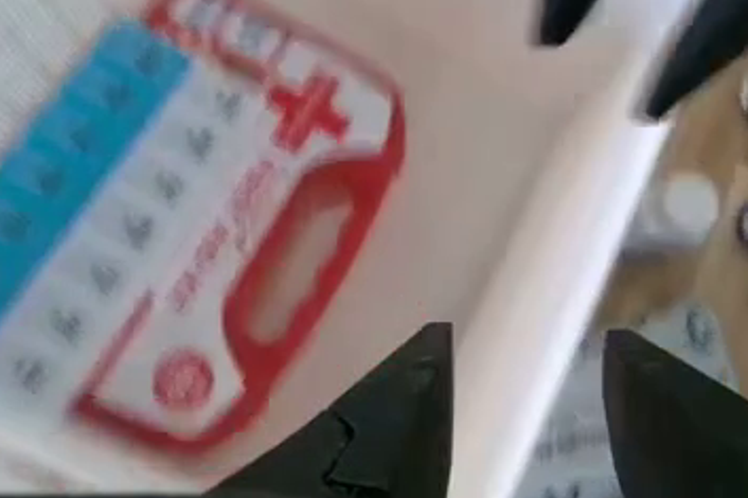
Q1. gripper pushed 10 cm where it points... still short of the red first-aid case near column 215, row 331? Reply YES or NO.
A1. YES.

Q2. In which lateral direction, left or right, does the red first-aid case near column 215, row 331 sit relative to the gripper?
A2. Left.

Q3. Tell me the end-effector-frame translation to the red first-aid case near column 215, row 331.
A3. 14.8 cm to the left, 11.0 cm down, 22.3 cm forward.

